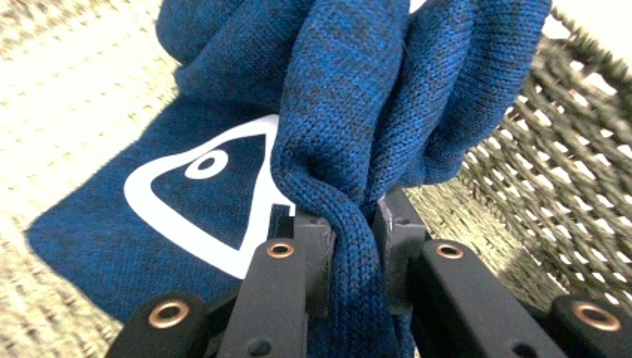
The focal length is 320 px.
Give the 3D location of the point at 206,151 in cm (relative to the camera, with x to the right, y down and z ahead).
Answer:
(-6.2, -1.6, 18.3)

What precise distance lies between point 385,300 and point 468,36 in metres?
0.070

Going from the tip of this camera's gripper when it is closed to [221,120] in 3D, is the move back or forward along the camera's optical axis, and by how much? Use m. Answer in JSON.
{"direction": "forward", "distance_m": 0.071}

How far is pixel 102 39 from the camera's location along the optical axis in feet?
0.698

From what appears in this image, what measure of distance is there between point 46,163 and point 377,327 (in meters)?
0.209

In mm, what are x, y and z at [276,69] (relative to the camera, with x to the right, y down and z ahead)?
(-16, -45, 133)

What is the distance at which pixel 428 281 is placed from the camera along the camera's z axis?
0.220 feet

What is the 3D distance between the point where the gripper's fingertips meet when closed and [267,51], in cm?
6.6

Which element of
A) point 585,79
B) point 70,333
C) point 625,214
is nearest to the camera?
point 585,79

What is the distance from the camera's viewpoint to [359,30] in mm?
80

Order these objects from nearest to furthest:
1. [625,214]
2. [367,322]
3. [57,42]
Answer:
[367,322]
[625,214]
[57,42]

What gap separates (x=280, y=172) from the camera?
8.7 centimetres

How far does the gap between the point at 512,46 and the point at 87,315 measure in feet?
0.694

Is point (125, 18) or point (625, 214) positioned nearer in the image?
point (625, 214)

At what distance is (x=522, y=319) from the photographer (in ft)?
0.173

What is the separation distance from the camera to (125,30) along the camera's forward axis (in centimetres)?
21.6

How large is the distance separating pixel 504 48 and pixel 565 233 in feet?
0.417

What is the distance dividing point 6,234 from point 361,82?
208 mm

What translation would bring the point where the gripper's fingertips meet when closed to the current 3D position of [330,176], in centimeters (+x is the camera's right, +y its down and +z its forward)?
(-0.6, -0.8, -2.6)

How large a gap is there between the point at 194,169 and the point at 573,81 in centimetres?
17.3

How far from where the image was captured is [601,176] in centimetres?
12.5

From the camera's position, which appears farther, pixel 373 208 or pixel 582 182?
pixel 582 182

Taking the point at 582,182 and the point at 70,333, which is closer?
the point at 582,182

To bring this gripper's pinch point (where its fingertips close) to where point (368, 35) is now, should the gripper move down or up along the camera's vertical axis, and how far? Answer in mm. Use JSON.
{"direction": "up", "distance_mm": 43}

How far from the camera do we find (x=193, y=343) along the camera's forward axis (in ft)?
0.171

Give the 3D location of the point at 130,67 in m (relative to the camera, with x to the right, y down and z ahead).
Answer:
(-0.121, -0.072, 0.209)

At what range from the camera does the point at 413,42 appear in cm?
8.7
